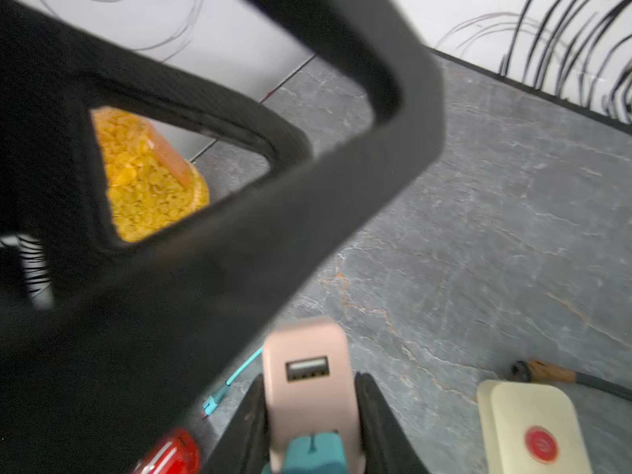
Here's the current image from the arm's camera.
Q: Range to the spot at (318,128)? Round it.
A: Around 14 inches
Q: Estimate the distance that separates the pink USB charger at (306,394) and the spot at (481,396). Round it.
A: Around 7 inches
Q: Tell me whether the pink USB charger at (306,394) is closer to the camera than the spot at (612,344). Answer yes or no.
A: Yes
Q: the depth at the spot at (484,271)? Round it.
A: Around 9 inches
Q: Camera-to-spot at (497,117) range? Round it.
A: Around 12 inches
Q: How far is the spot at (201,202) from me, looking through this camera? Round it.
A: Around 12 inches
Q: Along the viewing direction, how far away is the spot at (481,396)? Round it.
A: Around 8 inches
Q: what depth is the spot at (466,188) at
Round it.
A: Around 11 inches
